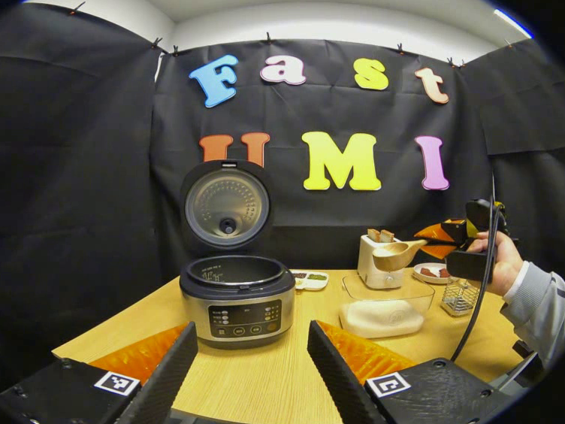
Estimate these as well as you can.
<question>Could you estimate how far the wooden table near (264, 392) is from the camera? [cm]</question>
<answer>25.2 centimeters</answer>
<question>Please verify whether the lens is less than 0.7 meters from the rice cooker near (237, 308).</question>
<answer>yes</answer>
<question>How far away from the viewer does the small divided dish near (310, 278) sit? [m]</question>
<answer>0.787 meters</answer>
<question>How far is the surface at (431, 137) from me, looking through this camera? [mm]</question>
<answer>926 millimeters</answer>
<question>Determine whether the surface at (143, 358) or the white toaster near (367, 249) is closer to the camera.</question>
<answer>the surface at (143, 358)</answer>
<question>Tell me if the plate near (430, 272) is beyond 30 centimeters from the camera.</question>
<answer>yes</answer>
